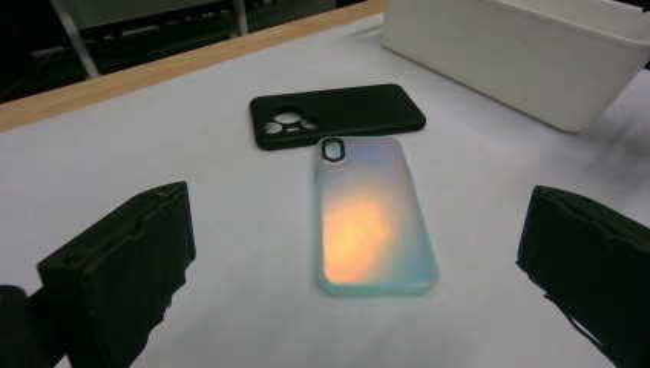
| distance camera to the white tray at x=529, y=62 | 12.5 in |
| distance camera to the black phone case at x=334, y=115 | 12.5 in |
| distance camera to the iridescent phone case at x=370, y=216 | 9.6 in |
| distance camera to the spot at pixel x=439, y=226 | 9.5 in |
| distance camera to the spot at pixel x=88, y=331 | 2.2 in |
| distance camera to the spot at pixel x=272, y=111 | 12.6 in |
